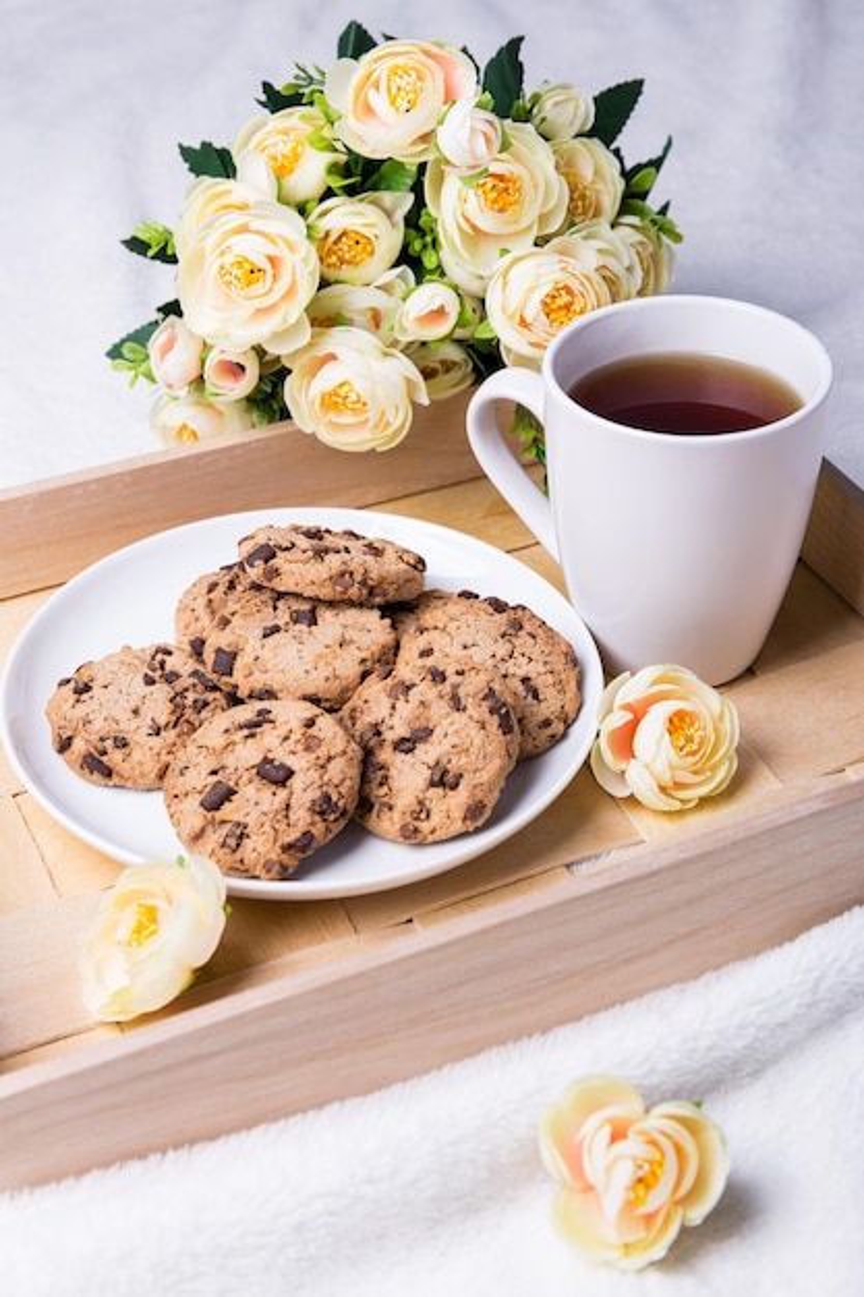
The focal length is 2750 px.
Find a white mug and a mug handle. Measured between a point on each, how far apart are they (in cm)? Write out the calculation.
White mug: at (664, 490), depth ≈ 75.2 cm
Mug handle: at (502, 452), depth ≈ 82.8 cm
Gap across the image ≈ 4.5 cm
Depth gap = 82.8 − 75.2 = 7.6 cm
Total distance = √(gap across the image² + depth gap²) = √(4.5² + 7.6²) = 8.8 cm
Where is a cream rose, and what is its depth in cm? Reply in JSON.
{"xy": [630, 1171], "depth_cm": 67.2}
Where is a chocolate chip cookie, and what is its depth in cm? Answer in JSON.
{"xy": [282, 639], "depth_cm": 76.1}
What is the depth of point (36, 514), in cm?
83.3
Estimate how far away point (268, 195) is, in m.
0.84
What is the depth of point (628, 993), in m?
0.73
